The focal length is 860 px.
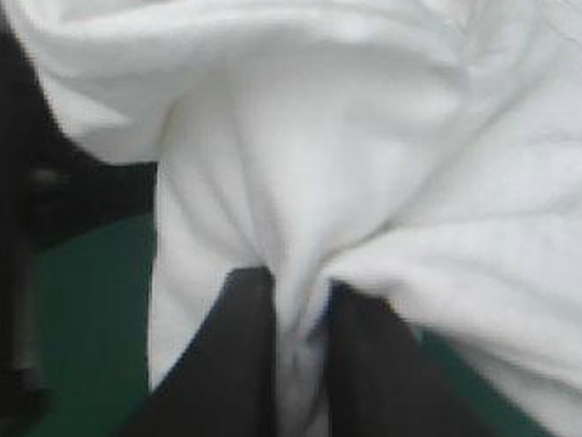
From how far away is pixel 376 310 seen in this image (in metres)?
0.107

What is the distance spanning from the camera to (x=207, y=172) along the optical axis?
12.2 centimetres

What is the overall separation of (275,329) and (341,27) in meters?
0.037

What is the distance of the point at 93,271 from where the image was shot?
39.5cm

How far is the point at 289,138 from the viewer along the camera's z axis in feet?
0.363

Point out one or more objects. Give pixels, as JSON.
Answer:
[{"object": "T-shirt", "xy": [471, 109]}]

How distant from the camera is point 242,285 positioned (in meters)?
0.113

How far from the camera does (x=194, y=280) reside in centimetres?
12.8

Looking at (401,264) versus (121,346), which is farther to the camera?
(121,346)

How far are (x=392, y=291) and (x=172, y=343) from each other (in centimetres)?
4.0

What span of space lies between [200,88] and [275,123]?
0.052 feet

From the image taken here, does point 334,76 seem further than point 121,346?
No

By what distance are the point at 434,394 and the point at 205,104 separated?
0.053 m

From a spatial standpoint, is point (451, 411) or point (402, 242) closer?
point (451, 411)

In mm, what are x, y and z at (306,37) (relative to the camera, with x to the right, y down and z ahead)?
(2, -23, 106)

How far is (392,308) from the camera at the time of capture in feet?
0.379

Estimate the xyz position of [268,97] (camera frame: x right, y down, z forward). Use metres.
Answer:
(-0.003, -0.016, 0.111)

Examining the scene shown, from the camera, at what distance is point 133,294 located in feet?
1.246
